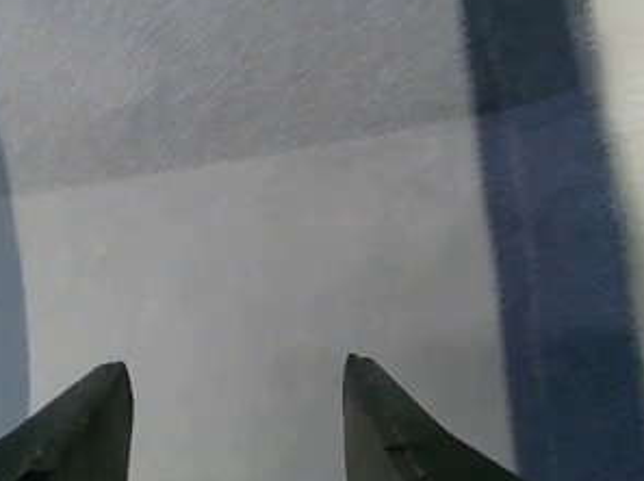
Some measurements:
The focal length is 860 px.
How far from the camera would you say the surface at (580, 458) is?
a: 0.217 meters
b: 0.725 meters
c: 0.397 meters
a
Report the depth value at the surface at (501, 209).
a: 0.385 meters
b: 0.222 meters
b
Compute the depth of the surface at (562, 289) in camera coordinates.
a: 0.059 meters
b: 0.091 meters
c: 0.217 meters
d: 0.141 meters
c
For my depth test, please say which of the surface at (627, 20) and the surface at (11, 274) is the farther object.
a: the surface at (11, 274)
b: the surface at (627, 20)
a
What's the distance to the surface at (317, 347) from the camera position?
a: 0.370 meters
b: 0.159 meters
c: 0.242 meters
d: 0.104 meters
c
